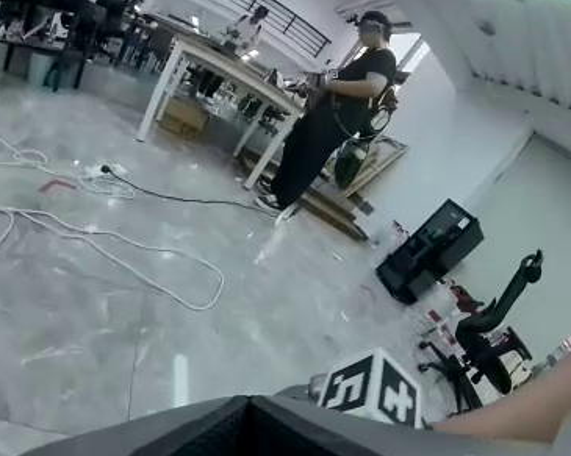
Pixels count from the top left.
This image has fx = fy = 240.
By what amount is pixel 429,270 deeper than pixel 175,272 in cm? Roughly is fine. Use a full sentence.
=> How much farther pixel 429,270 is than pixel 175,272 from the camera: 152 cm.
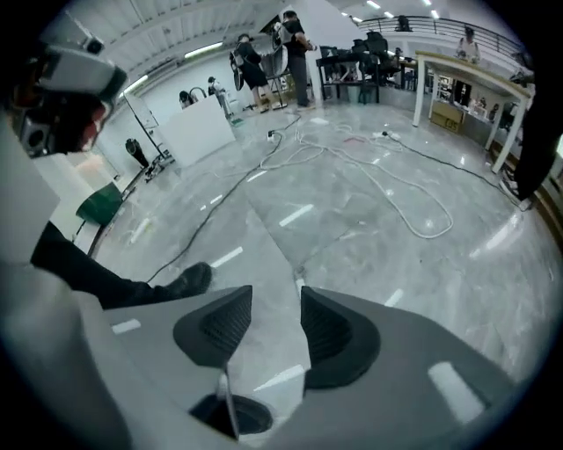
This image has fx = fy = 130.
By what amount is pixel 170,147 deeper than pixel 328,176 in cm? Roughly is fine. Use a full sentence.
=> How much farther pixel 170,147 is than pixel 328,176 from the camera: 52 cm.
